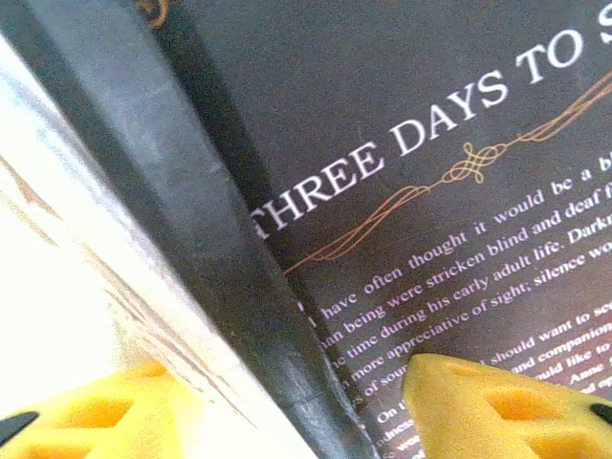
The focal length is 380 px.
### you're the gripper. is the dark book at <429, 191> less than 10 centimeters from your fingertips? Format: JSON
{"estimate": true}

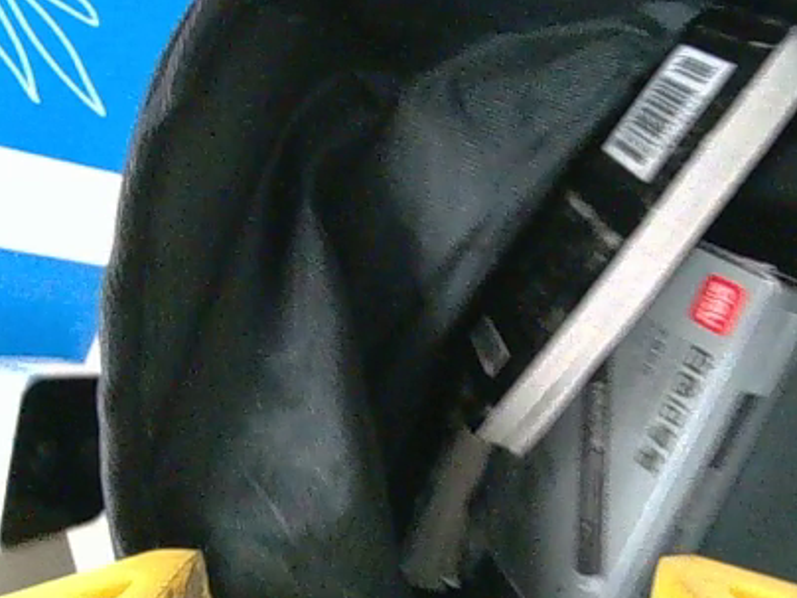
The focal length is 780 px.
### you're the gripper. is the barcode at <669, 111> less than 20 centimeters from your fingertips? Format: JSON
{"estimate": true}

